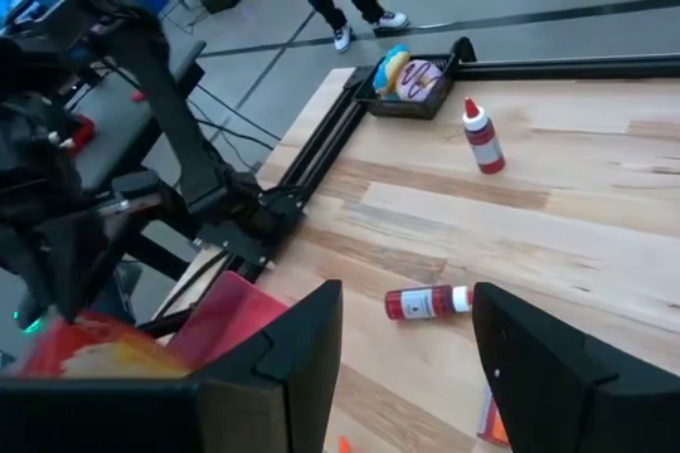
What's the length of the vector from the bottle seen at (480, 132) to the doughnut seen at (418, 77) (m)? Tell me briefly.
My estimate is 0.211 m.

depth from camera for the doughnut seen at (418, 77)
[m] Tell me briefly.
About 0.660 m.

I'd like to know the width of the doughnut seen at (418, 77). [m] Tell me briefly.
I'd put it at 0.055 m.

